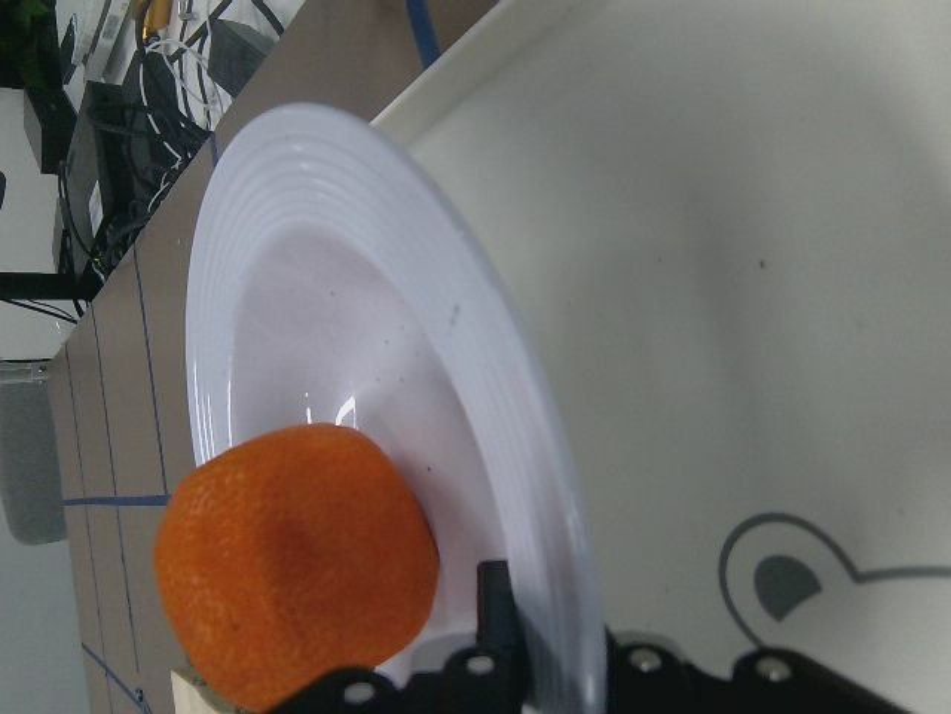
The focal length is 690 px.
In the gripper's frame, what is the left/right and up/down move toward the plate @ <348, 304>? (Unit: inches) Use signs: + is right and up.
[-1.9, 2.7]
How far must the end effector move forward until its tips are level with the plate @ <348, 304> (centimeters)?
4.5
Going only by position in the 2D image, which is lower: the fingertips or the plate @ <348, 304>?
the fingertips
